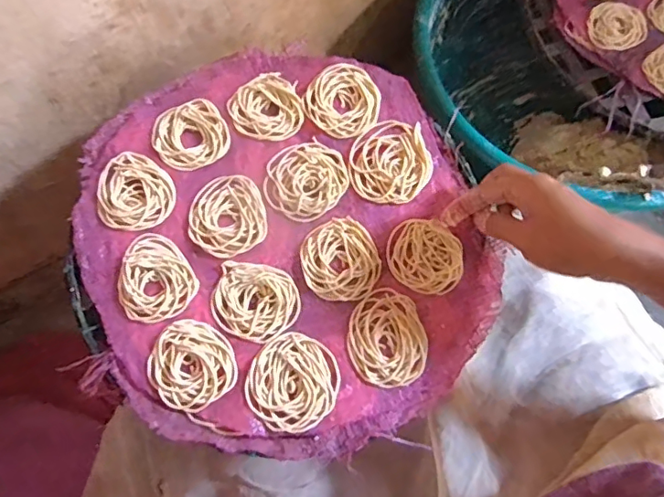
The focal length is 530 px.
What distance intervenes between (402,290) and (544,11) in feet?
1.45

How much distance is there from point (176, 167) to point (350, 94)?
0.17m

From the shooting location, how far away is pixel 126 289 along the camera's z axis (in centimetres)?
43.8

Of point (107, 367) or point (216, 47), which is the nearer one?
point (107, 367)

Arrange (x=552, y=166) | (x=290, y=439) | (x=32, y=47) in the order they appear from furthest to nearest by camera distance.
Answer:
(x=552, y=166) → (x=32, y=47) → (x=290, y=439)

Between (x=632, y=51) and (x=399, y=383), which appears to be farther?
(x=632, y=51)

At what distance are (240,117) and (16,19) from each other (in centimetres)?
19.2

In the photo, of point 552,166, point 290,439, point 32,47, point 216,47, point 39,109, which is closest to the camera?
point 290,439

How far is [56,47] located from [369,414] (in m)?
0.41

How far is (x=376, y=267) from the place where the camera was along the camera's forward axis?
0.45 m

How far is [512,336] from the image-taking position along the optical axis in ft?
1.64

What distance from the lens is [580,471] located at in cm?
37.8

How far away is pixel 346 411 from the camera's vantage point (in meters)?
0.41

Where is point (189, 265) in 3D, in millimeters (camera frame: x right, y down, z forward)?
(-121, 14, 451)

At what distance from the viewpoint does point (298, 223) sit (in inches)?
18.40

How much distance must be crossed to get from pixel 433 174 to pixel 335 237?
107mm

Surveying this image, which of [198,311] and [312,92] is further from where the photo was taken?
[312,92]

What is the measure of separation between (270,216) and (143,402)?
18.2 cm

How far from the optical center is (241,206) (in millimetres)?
465

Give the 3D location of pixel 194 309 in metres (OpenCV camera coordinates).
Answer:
(-0.113, 0.050, 0.437)

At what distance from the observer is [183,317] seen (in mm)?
434

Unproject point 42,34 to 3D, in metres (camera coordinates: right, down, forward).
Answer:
(-0.242, -0.179, 0.445)

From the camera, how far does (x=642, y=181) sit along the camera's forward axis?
0.57 meters
